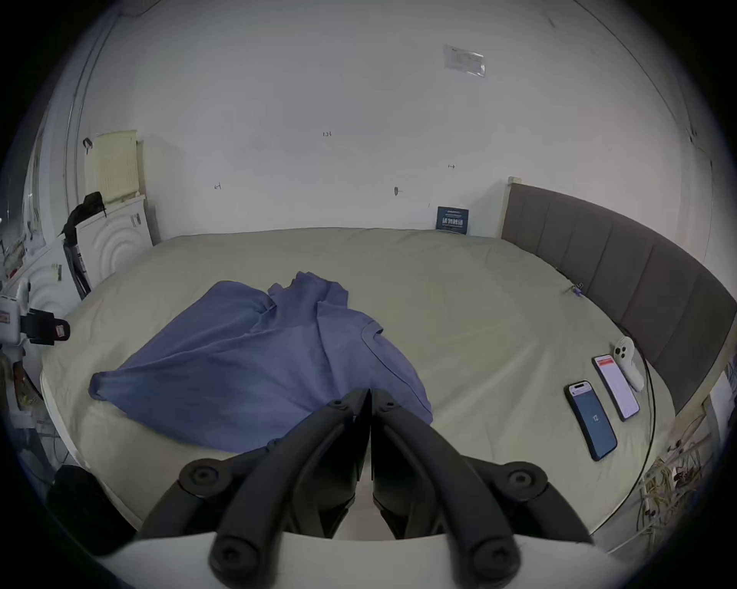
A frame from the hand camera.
foreground pick, the spot at (390, 313) vs the spot at (399, 189): the spot at (390, 313)
distance camera to the spot at (481, 397): 26.1 cm
the spot at (502, 285) distance from the spot at (481, 397): 36.5 cm
viewer distance to the spot at (502, 285): 51.5 cm
closer to camera (the spot at (284, 223) vs the spot at (417, 332)): the spot at (417, 332)
camera range to the spot at (341, 227): 103.5 cm
